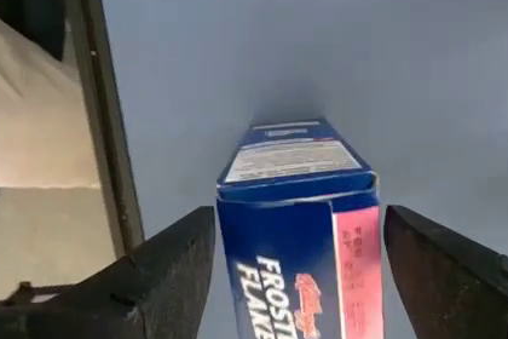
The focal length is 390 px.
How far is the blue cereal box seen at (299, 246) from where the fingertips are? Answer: 0.5 in.
